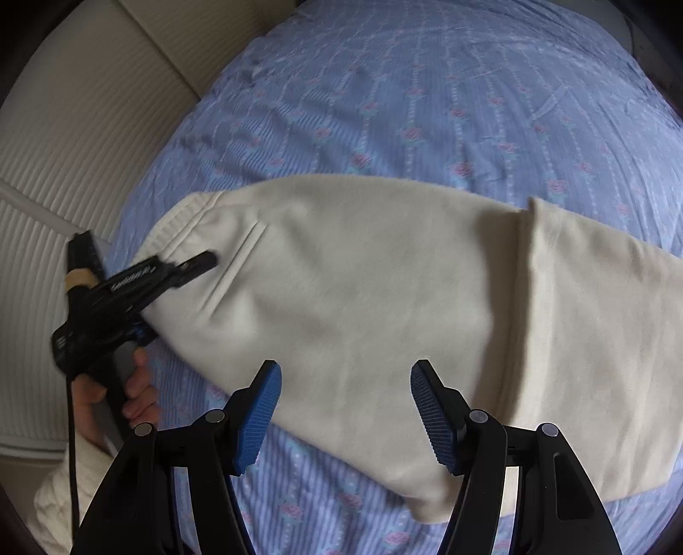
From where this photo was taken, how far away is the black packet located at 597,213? I can't answer that: there isn't a black packet in the photo.
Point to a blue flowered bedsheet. 427,106
